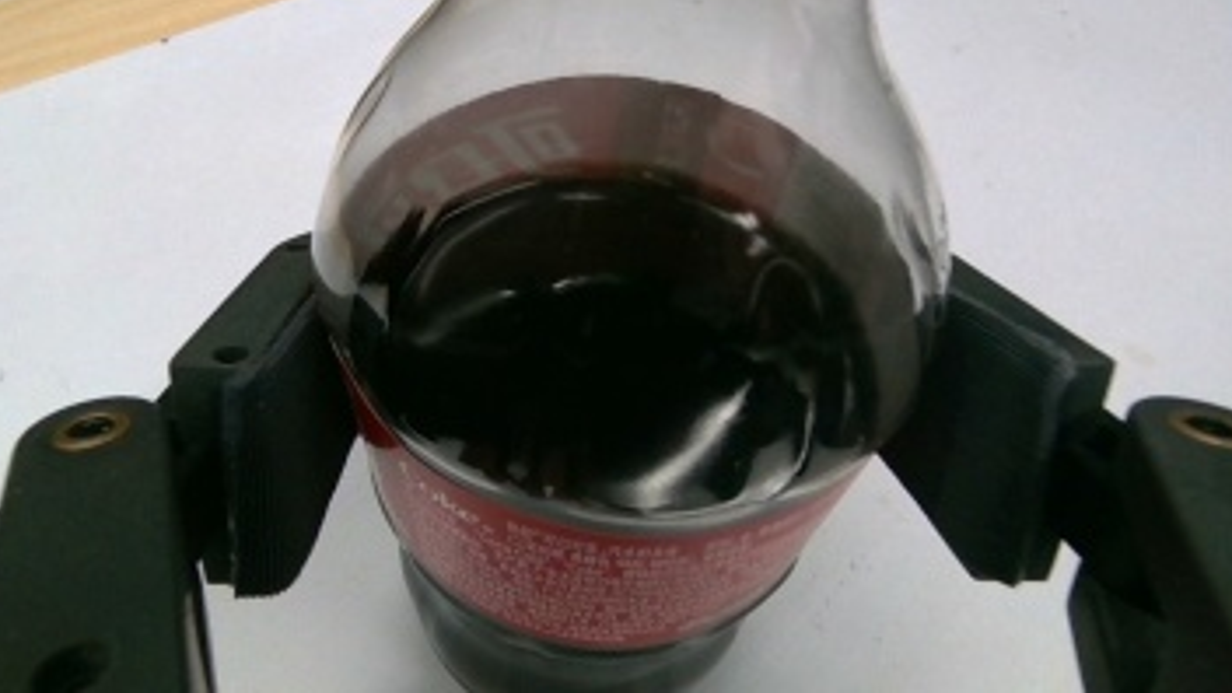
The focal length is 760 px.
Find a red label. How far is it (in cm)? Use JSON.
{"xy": [593, 589], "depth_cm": 7.5}
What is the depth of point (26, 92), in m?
0.24
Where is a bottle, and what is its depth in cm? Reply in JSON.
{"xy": [628, 236], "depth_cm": 6.3}
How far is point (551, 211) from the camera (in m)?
0.06
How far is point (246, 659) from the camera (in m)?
0.14
